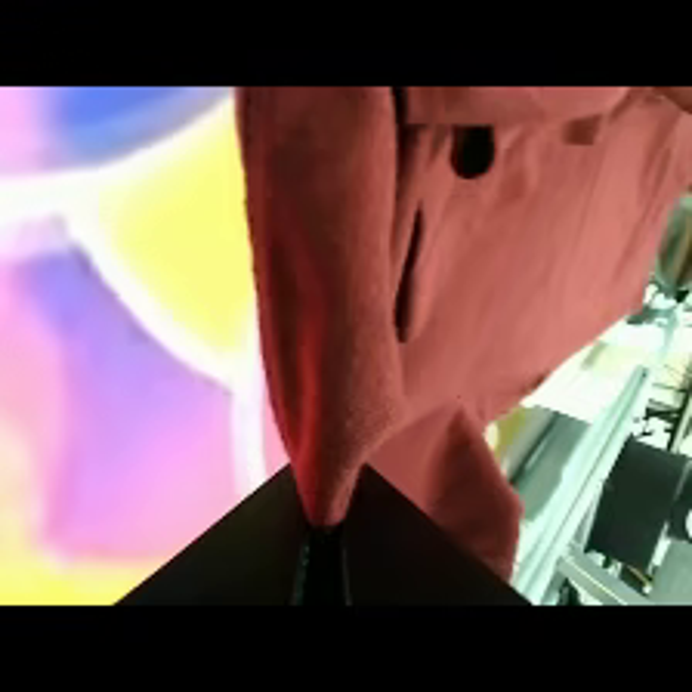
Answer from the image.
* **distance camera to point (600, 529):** 32.9 in
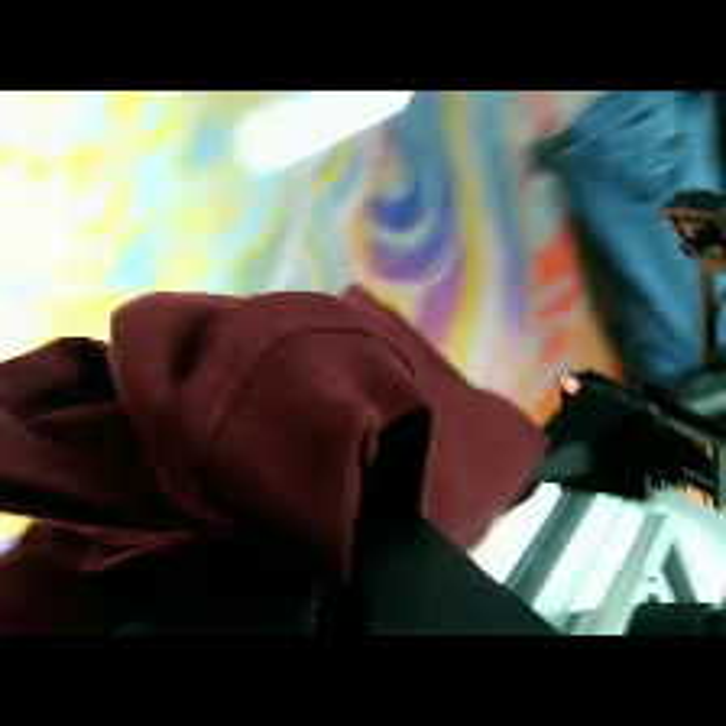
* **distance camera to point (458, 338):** 26.2 in
